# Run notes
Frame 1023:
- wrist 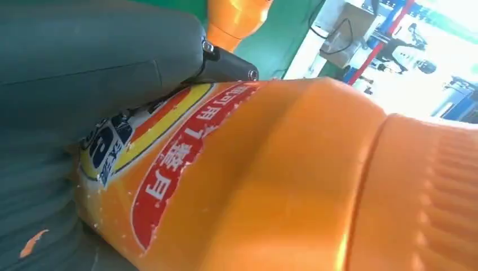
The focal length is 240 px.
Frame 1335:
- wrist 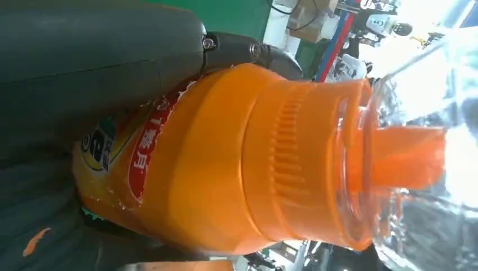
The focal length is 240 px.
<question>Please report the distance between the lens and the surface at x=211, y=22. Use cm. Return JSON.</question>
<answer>{"value_cm": 50}</answer>
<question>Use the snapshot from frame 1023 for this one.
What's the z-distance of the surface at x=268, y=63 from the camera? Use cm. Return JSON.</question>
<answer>{"value_cm": 68}</answer>
